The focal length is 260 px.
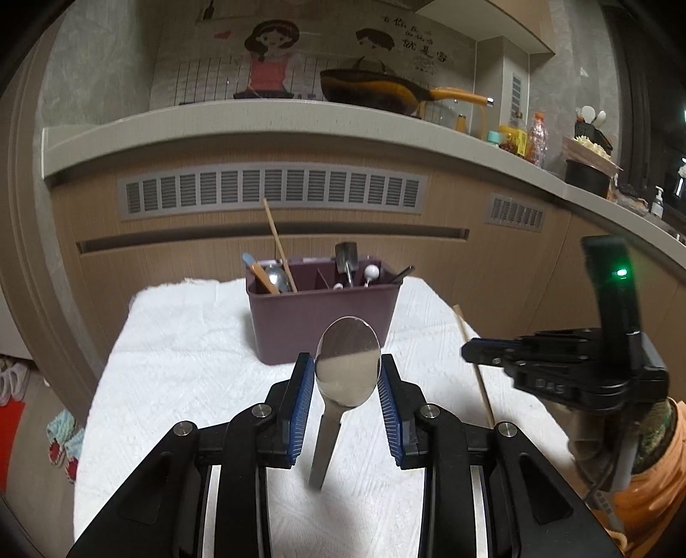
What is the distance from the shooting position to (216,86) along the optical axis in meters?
0.663

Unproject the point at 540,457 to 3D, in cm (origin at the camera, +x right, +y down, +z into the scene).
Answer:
(5.4, 4.6, 4.6)

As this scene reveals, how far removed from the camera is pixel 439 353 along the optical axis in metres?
0.375

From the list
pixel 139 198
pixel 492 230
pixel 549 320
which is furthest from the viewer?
pixel 549 320

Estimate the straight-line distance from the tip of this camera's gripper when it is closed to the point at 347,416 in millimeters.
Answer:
176

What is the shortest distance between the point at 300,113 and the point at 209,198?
20.8cm

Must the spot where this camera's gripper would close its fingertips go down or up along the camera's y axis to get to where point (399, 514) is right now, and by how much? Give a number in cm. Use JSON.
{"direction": "down", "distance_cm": 16.9}

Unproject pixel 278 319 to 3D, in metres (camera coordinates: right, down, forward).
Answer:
(-0.075, 0.032, 0.290)

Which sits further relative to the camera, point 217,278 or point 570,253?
point 570,253

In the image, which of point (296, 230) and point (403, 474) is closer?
point (403, 474)

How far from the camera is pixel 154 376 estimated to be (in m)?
0.264

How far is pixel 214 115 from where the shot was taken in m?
0.305

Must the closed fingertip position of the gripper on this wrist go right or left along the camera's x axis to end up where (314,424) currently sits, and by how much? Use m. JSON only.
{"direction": "left", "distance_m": 0.032}

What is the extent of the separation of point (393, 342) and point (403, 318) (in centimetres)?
7.0

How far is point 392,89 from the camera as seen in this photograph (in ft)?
1.695

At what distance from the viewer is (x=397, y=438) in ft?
0.229

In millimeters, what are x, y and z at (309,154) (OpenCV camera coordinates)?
(-59, -231, 406)

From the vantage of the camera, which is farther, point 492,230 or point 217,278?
point 492,230

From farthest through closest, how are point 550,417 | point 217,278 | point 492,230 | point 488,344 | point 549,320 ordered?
1. point 549,320
2. point 492,230
3. point 217,278
4. point 550,417
5. point 488,344

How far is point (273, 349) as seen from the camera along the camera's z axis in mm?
310

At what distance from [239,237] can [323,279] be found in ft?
0.700

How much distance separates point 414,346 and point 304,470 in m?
0.244

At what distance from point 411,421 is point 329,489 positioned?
19.2 centimetres

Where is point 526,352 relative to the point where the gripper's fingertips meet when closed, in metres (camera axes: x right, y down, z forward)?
(0.140, 0.013, 0.033)

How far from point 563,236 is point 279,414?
965 mm

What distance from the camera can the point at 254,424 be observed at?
0.069 m

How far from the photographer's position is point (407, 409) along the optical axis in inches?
3.03
